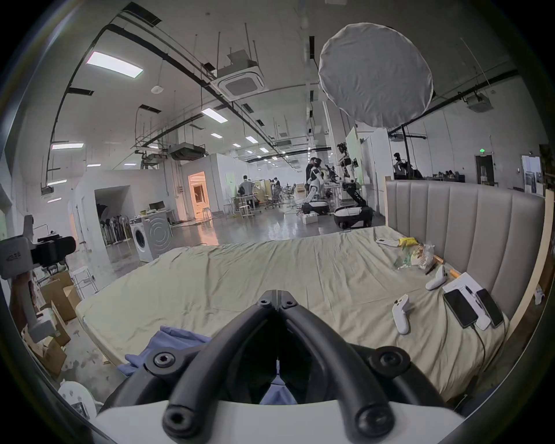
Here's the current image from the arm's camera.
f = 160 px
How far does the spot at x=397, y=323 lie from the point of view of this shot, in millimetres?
310
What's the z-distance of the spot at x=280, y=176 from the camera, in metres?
7.374
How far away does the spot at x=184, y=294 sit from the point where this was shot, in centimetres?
62.1
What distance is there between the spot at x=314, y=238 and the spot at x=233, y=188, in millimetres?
7164
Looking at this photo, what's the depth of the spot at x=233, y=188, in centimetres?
767.1
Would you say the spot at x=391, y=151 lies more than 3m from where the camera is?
no
